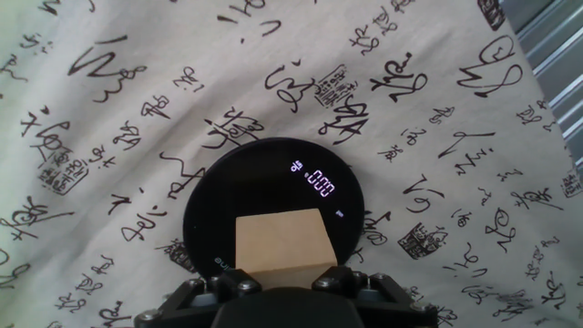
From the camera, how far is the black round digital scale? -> Approximately 30.8cm
